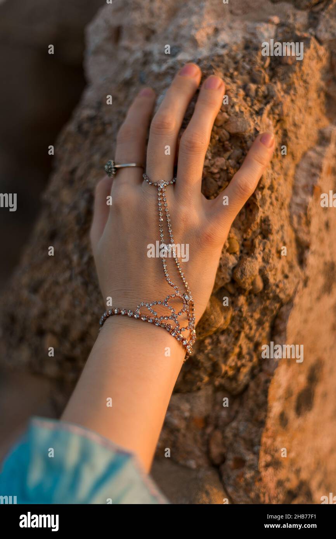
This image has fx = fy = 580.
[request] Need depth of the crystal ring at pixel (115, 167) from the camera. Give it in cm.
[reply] 38.8 centimeters
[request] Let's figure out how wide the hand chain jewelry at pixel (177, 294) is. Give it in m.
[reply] 0.055 meters
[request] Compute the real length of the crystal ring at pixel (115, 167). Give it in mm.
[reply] 25 millimeters
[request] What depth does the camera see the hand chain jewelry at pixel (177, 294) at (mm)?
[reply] 354 millimeters
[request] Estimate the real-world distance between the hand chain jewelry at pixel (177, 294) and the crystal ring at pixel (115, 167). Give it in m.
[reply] 0.098 meters
